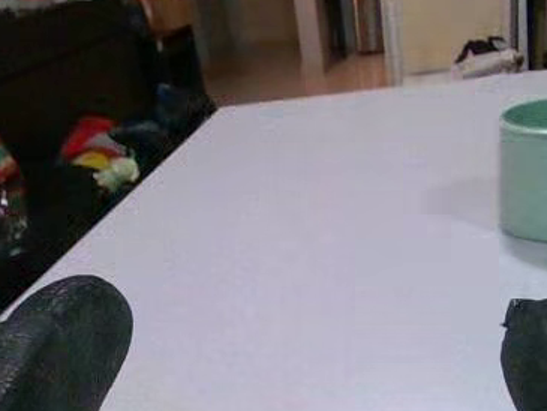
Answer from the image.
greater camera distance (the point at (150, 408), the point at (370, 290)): point at (370, 290)
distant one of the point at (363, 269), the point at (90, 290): point at (363, 269)
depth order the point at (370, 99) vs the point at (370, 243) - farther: point at (370, 99)
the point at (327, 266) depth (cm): 44.9
